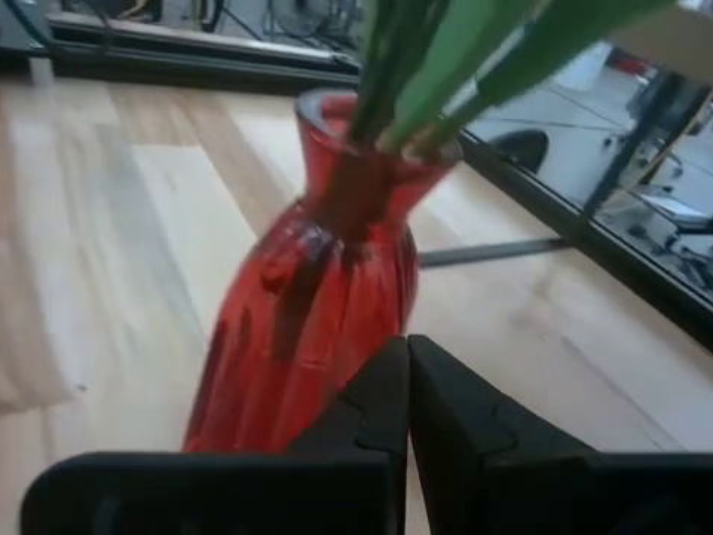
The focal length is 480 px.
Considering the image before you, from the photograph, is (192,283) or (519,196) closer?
(192,283)

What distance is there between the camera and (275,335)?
0.357 feet

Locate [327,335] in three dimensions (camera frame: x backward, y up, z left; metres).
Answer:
(-0.109, -0.015, 0.007)

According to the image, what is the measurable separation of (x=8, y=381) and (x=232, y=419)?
8.8cm

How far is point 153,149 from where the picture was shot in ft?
0.973

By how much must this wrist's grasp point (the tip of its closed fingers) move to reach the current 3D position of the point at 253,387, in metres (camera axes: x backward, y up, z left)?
(-0.003, -0.009, 0.035)

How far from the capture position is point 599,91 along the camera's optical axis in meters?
4.522

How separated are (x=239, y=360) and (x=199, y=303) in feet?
0.317

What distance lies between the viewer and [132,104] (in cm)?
33.9

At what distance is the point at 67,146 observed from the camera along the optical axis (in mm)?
273

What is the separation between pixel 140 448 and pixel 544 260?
0.263 m

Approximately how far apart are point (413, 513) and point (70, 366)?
12.3cm

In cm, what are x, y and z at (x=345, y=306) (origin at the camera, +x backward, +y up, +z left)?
(-10.8, -0.9, 0.2)

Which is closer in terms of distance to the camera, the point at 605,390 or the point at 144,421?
the point at 144,421

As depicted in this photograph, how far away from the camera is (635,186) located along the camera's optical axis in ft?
10.055

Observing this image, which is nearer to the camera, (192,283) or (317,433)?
(317,433)

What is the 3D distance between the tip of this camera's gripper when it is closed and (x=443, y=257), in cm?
18.3

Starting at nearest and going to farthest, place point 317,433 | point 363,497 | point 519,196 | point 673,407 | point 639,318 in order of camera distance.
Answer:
point 363,497 → point 317,433 → point 673,407 → point 639,318 → point 519,196

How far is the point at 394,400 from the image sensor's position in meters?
0.073

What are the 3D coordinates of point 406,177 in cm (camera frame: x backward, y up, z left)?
(-9.4, 1.7, -1.0)

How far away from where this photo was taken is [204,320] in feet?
0.639

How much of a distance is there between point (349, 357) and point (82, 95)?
0.319 m

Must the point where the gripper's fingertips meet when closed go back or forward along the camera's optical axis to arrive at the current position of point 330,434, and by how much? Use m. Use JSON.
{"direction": "back", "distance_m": 0.046}

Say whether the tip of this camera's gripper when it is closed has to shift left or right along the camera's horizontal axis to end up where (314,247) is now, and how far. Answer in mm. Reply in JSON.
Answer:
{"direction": "left", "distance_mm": 20}

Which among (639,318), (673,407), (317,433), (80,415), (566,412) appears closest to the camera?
(317,433)

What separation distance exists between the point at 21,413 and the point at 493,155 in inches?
14.37

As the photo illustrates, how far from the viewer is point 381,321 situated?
0.112 m
